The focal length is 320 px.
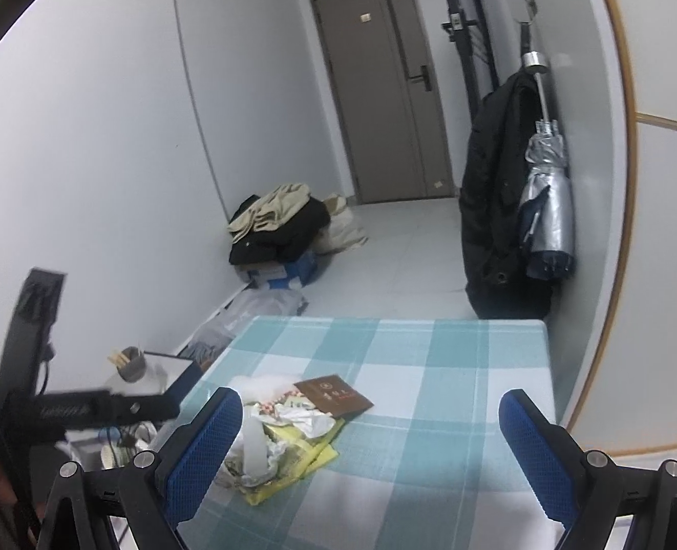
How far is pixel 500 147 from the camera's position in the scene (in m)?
0.38

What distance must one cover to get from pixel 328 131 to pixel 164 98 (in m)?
1.57

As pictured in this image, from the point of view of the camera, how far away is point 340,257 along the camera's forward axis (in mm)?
1743

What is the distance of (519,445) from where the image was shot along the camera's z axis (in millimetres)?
78

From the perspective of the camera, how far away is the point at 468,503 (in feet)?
0.58

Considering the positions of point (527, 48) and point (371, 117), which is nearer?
point (527, 48)

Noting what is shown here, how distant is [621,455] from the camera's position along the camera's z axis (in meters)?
0.33

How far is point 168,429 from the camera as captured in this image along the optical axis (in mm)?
325

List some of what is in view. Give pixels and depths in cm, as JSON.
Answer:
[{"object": "silver folded umbrella", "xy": [549, 191], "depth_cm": 33.0}, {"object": "black jacket", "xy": [498, 211], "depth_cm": 42.7}, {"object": "brown packet", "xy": [334, 396], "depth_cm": 29.4}]

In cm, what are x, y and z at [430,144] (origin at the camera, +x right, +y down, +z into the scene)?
(69.2, -102.7, 223.1)

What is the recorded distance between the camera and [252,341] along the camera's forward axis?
458 mm

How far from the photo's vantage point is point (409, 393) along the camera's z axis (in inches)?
11.75

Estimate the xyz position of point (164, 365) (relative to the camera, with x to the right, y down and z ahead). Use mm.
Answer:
(-623, 301, 957)

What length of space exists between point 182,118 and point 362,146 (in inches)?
63.68

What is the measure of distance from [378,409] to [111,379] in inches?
40.20

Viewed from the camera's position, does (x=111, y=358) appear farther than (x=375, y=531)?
Yes

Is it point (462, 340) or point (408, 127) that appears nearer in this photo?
point (462, 340)

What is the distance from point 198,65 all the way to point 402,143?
64.62 inches
